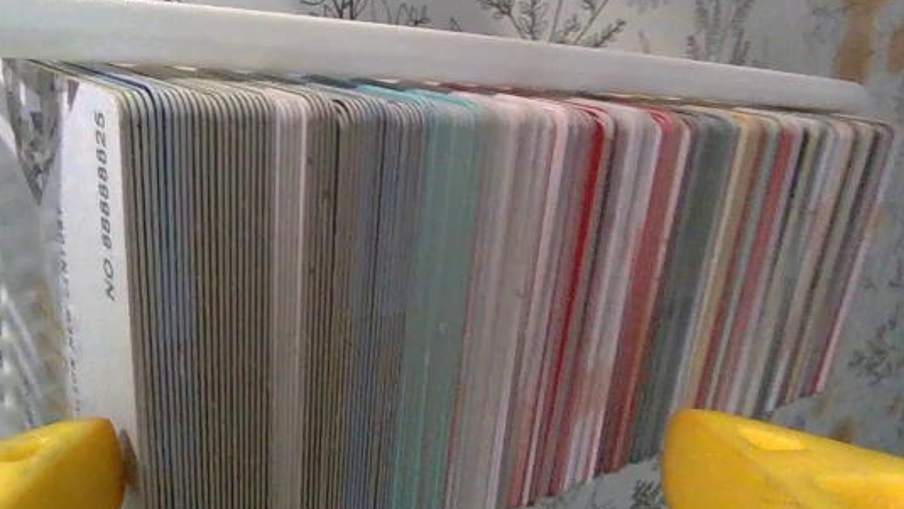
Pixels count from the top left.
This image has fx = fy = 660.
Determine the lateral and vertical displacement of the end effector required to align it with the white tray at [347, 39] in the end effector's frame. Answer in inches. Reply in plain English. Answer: Aligning the claw with the white tray at [347, 39] in the gripper's own frame takes 0.3 inches left and 1.9 inches up.
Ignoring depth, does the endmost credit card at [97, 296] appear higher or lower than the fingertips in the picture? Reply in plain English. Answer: The endmost credit card at [97, 296] is higher in the picture.
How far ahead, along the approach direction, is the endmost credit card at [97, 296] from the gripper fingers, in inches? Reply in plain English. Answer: The along-axis distance from the fingertips to the endmost credit card at [97, 296] works out to 0.4 inches.
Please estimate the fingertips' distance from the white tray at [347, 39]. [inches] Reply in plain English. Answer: Straight-line range from the fingertips to the white tray at [347, 39]: 2.4 inches.
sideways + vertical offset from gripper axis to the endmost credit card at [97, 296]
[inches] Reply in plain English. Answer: Aligning the claw with the endmost credit card at [97, 296] in the end effector's frame takes 1.7 inches left and 0.8 inches up.
